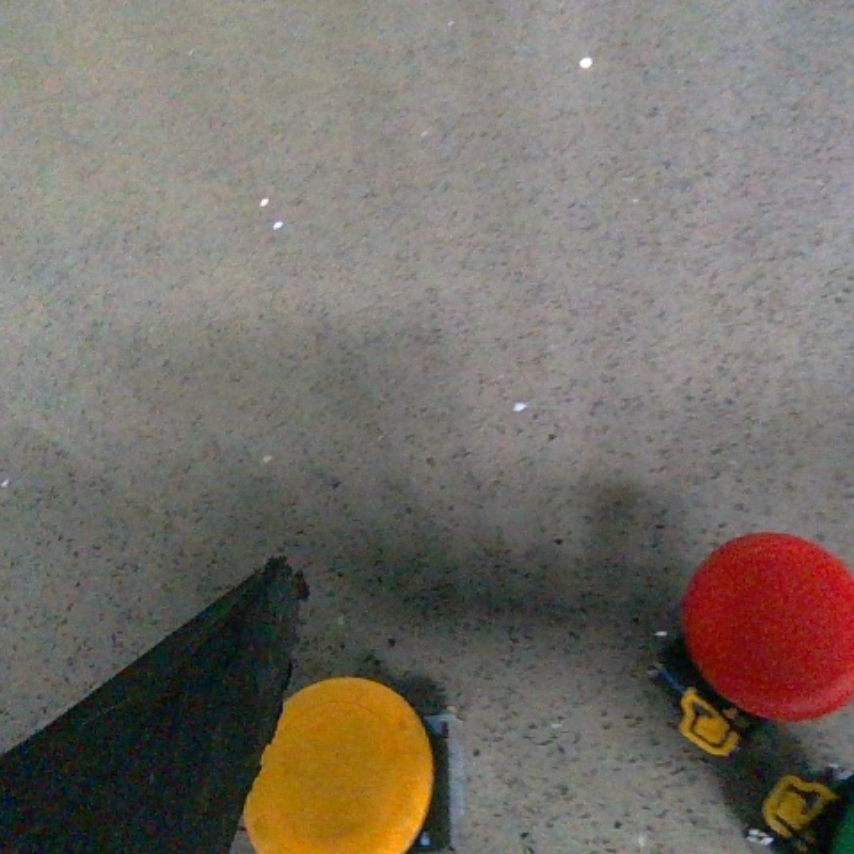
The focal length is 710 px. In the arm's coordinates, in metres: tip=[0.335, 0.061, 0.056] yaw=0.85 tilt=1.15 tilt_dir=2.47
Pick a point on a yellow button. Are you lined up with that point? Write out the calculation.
Yellow button: pixel (340, 771)
Going straight down, the gripper lands at: (579, 762)
Offset right in the image ≈ -0.046 m
Offset up in the image ≈ -0.015 m
Image right, in the arm's axes = (cos(yaw), sin(yaw)) = (cos(0.85), sin(0.85)) = (0.660, 0.751)
Image up, in the arm's axes = (-sin(yaw), cos(yaw)) = (-0.751, 0.660)
Move = offset right × image right + offset up × image up = -0.046 × (0.660, 0.751) + (-0.015) × (-0.751, 0.660) = (-0.019, -0.044) m
New position = tip + move = (0.335, 0.061) + (-0.019, -0.044) = (0.316, 0.017) m
Distance to move = √((-0.019)² + (-0.044)²) = 0.048 m
Lined up (within 0.02 m)? 0.048 ≥ 0.02, so no
